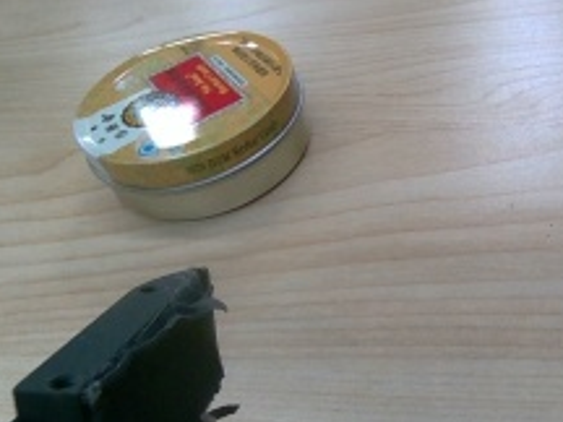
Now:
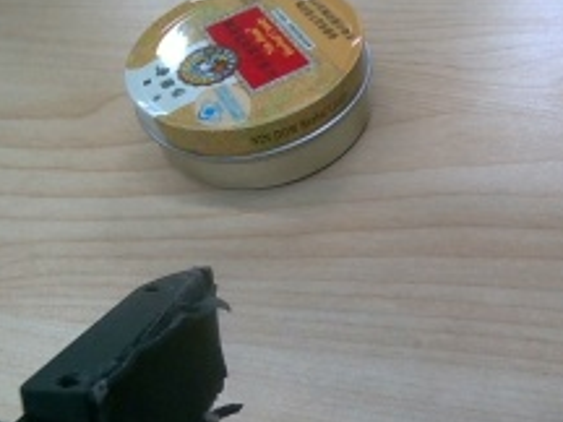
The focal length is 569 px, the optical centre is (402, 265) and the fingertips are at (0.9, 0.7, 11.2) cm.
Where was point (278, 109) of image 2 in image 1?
[211, 140]
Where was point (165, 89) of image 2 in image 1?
[109, 133]
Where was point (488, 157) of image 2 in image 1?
[420, 169]
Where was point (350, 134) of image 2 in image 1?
[288, 160]
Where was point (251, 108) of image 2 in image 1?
[187, 141]
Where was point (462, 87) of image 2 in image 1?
[393, 110]
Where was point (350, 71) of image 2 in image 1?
[278, 101]
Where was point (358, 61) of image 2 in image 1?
[286, 92]
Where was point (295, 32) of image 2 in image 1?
[231, 73]
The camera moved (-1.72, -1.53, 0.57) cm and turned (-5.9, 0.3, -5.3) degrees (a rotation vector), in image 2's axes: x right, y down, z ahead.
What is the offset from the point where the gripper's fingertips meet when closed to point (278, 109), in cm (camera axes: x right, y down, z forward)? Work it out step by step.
Same point in image 1: (211, 140)
Lens distortion: small
With the camera's turn undone = (211, 140) rotated by (5.9, -0.3, 5.3) degrees = (217, 59)
Shift in x = 217 - 278 = -61 px
Pixels from centre = 217 - 402 = -185 px
Depth = (focal length * move right - pixels from centre * move ahead) / shift = (569 * (-1.72) - (-185) * 0.57) / (-61) = (-978.68 - (-105.45)) / (-61) = -873.23 / (-61) = 14.3 cm
Right of the camera = (x - centre x) * depth / focal length = (278 - 402) * 14.3 / 569 = -3.1 cm
Down from the camera = (y - centre y) * depth / focal length = (109 - 265) * 14.3 / 569 = -3.9 cm
Offset = (right, down, depth) - fingertips = (-3.1, -3.9, 14.3) - (0.9, 0.7, 11.2) = (-4.0, -4.6, 3.1) cm
Between the fingers? no
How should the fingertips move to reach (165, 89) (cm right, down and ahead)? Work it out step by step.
Same point in image 1: (109, 133)
Lens distortion: small
With the camera's turn undone = (109, 133) rotated by (5.9, -0.3, 5.3) degrees = (112, 41)
Shift in x = 112 - 165 = -53 px
Pixels from centre = 112 - 402 = -290 px
Depth = (focal length * move right - pixels from centre * move ahead) / shift = (569 * (-1.72) - (-290) * 0.57) / (-53) = (-978.68 - (-165.3)) / (-53) = -813.38 / (-53) = 15.3 cm
Right of the camera = (x - centre x) * depth / focal length = (165 - 402) * 15.3 / 569 = -6.4 cm
Down from the camera = (y - centre y) * depth / focal length = (89 - 265) * 15.3 / 569 = -4.7 cm
Offset = (right, down, depth) - fingertips = (-6.4, -4.7, 15.3) - (0.9, 0.7, 11.2) = (-7.3, -5.4, 4.1) cm
Between the fingers? no
